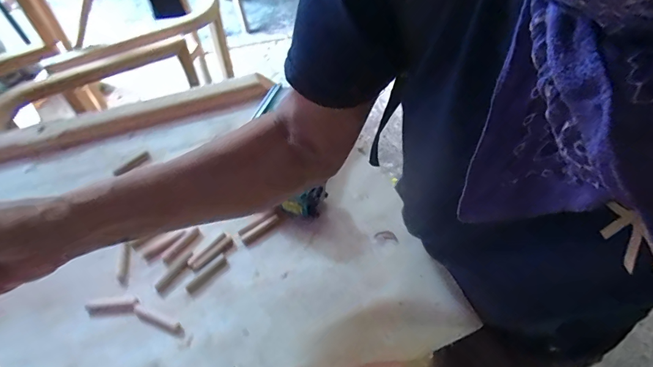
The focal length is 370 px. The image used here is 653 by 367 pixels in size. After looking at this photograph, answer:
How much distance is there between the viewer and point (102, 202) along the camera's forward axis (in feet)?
1.03

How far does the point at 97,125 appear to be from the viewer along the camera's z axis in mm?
593

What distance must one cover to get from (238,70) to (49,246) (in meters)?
1.77

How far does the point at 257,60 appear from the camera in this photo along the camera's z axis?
198.5 centimetres

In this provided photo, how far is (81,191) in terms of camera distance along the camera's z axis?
12.27 inches

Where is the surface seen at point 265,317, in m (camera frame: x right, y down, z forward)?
(-0.072, 0.158, 0.439)

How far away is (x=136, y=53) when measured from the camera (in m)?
0.99

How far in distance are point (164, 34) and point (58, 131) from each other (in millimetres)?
546

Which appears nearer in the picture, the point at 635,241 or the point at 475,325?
the point at 635,241

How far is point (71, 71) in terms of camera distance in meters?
0.93

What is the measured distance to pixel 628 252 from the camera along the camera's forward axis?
20.4cm

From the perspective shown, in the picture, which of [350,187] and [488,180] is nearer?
[488,180]

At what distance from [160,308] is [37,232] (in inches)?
7.39

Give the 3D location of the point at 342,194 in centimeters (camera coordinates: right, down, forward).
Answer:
(2.3, 1.6, 53.7)

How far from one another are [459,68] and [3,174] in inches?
25.24

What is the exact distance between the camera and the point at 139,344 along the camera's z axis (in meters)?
0.42

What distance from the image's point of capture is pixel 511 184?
0.22 m

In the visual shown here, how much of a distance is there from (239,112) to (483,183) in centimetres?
49.2

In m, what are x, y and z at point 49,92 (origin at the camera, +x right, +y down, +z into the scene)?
(-0.690, -0.228, 0.924)

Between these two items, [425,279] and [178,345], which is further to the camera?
[425,279]

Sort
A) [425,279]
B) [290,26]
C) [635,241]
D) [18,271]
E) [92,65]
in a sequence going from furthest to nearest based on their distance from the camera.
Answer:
1. [290,26]
2. [92,65]
3. [425,279]
4. [18,271]
5. [635,241]

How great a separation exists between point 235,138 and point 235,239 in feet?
0.59

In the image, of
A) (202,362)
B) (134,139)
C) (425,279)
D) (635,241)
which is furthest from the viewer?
(134,139)
